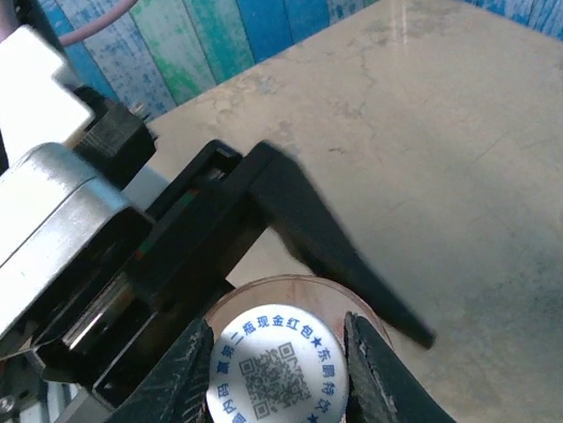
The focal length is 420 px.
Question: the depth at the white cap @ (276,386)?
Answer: Around 7.8 centimetres.

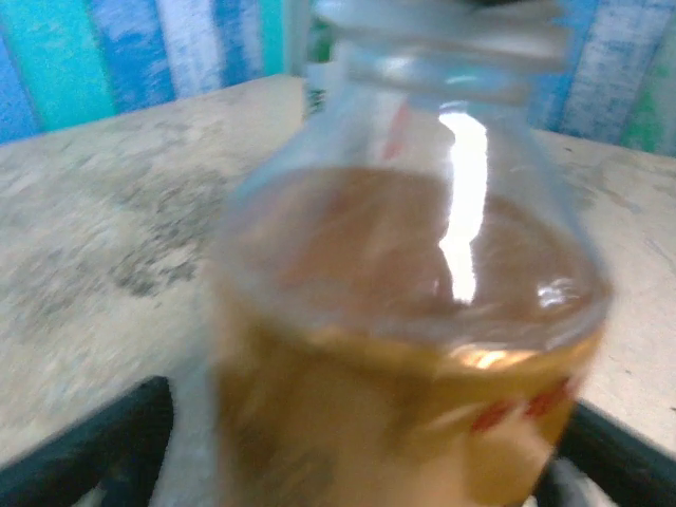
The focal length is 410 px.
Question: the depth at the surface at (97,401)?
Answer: Around 19.5 centimetres.

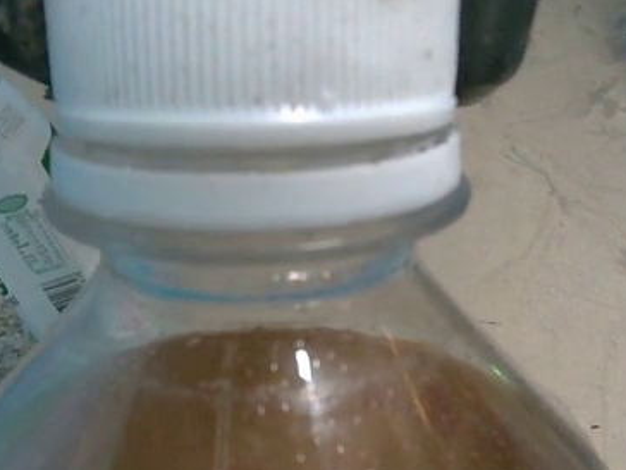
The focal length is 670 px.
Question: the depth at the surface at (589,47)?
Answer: Around 46.4 centimetres.

